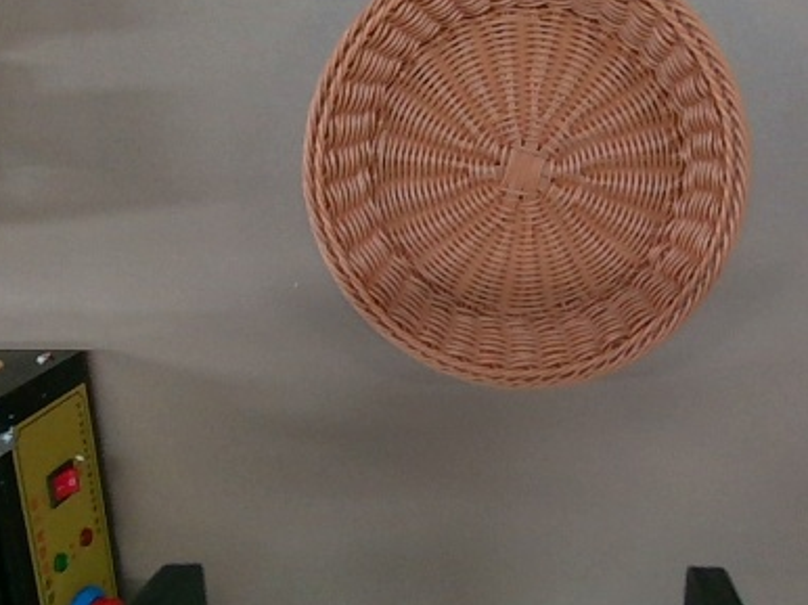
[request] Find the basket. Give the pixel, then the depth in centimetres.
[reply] (528,158), 56.8 cm
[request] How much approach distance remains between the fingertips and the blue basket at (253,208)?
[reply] I'd need a view that shows the blue basket, and this one doesn't.
